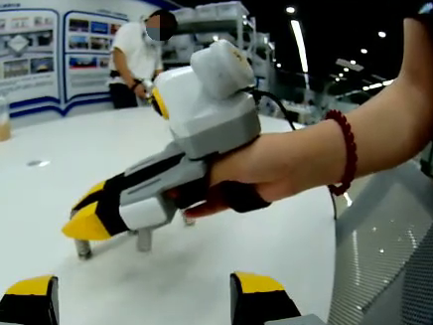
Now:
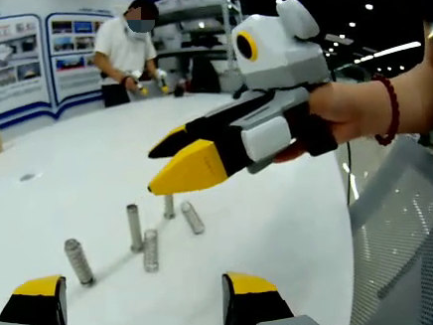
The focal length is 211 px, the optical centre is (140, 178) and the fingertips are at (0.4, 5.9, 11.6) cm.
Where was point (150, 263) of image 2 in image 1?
[143, 246]
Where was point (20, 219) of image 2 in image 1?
[23, 199]
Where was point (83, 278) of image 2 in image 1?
[81, 250]
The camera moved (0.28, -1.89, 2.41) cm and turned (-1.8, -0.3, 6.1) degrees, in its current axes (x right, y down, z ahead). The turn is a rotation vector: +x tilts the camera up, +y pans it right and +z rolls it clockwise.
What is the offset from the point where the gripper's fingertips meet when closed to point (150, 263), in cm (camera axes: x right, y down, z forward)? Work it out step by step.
In image 1: (143, 246)
Lens distortion: too large to triangulate
Depth ≈ 20.2 cm
Right of the camera ≈ 1.0 cm
Down from the camera ≈ 8.7 cm
From the fingertips = (right, down, depth) − fingertips = (1.0, 8.7, 20.2) − (0.4, 5.9, 11.6) = (0.6, 2.8, 8.6) cm
Would closing now pinch that exact spot? no
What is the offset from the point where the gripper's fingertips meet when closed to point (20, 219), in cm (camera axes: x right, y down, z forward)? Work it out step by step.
In image 1: (23, 199)
Lens distortion: large, but it mostly cancels out here
Without the rotation = (23, 199) rotated by (1.8, 0.3, -6.1) degrees = (27, 204)
Parallax in y = 204 − 219 = -15 px
Pixels from centre = 204 − 178 = 26 px
Depth = (focal length × move down − pixels from centre × move ahead) ÷ parallax = (211 × (-1.89) − 26 × 2.41) ÷ (-15) = (-398.79 − 62.66) ÷ (-15) = -461.45 ÷ (-15) = 30.8 cm
Right of the camera ≈ -20.1 cm
Down from the camera ≈ 6.9 cm
From the fingertips = (right, down, depth) − fingertips = (-20.1, 6.9, 30.8) − (0.4, 5.9, 11.6) = (-20.5, 1.0, 19.2) cm
Would closing now pinch that exact spot? no
